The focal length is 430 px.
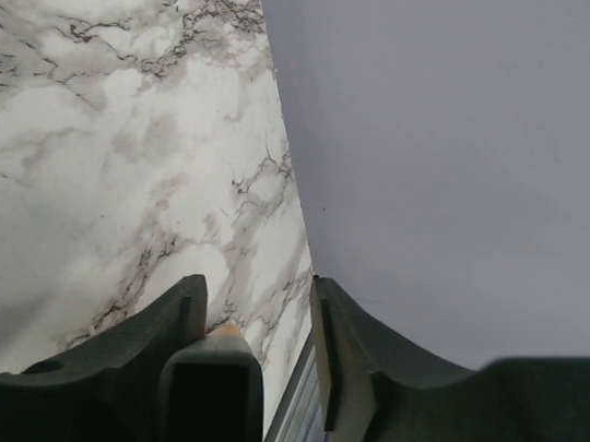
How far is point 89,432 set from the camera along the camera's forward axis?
0.061m

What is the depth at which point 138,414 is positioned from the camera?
0.268 ft

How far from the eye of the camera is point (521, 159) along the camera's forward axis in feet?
1.051

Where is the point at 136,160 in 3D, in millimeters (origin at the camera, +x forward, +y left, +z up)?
(186, 70, 26)

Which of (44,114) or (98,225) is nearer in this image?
(44,114)

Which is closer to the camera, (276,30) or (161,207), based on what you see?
(161,207)

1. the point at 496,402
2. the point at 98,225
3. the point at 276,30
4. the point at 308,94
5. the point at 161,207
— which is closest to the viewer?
the point at 496,402

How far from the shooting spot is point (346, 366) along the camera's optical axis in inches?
3.66

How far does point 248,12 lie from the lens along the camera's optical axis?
0.269 metres

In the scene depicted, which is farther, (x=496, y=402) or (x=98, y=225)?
(x=98, y=225)

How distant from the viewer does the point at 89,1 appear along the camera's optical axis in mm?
158

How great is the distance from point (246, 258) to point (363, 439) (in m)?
0.217

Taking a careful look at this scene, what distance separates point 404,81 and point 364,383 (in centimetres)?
27.6

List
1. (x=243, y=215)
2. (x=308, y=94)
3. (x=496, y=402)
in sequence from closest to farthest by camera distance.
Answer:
(x=496, y=402), (x=243, y=215), (x=308, y=94)

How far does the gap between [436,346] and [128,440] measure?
0.449m

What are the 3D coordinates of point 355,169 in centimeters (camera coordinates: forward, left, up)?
(36.7, -5.1, 4.3)

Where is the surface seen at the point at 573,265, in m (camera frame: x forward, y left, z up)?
(0.358, -0.229, -0.037)

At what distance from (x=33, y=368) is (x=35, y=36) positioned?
118 millimetres

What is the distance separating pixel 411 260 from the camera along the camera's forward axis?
16.10 inches

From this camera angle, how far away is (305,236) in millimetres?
389

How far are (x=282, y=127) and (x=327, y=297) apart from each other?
226mm

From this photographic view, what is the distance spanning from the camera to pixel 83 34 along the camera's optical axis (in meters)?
0.157

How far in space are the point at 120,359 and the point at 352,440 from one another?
0.051 metres
